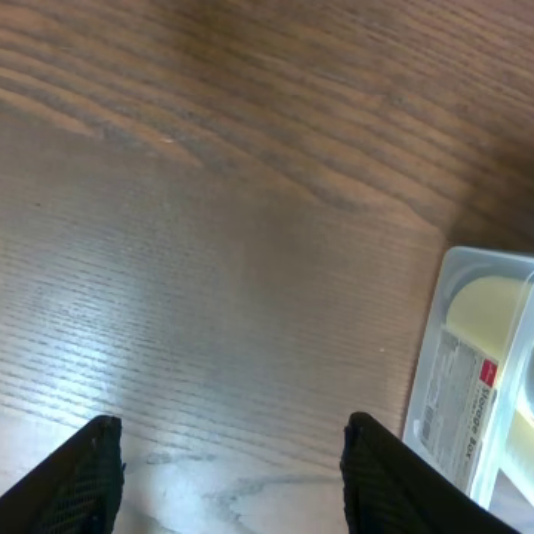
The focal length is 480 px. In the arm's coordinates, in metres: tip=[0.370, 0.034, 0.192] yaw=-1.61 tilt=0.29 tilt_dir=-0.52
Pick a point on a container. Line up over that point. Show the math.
Container: at (476, 350)
Where the gripper would land: (173, 257)
Gap right in the picture ~ 0.156 m
Gap up in the picture ~ -0.039 m
Picture right, in the arm's axes = (cos(yaw), sin(yaw)) = (cos(-1.61), sin(-1.61)) = (-0.039, -0.999)
Picture up, in the arm's axes = (-sin(yaw), cos(yaw)) = (0.999, -0.039)
Move = gap right * picture right + gap up * picture up = 0.156 * (-0.039, -0.999) + (-0.039) * (0.999, -0.039) = (-0.045, -0.154) m
Target = tip + move = (0.370, 0.034) + (-0.045, -0.154) = (0.325, -0.120) m
Length of the move = sqrt((-0.045)**2 + (-0.154)**2) = 0.160 m
Lined up before moving (within 0.02 m)? 0.160 >= 0.02, so no
